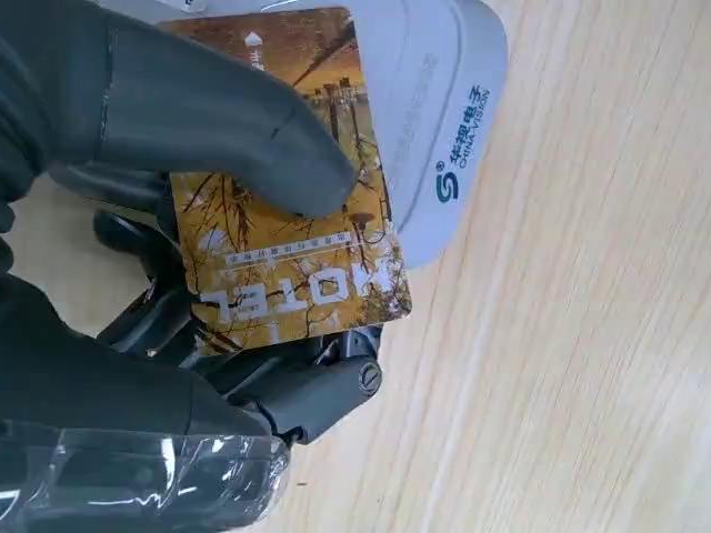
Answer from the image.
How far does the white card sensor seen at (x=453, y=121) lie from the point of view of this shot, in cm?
around 13.8 cm
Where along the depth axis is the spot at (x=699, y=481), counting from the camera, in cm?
around 22.8 cm
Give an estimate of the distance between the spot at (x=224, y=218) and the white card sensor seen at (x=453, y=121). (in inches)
around 2.8 in
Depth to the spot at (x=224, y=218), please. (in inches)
around 4.5 in
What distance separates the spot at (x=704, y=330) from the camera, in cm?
around 20.6 cm
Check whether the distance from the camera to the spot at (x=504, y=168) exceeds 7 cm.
yep
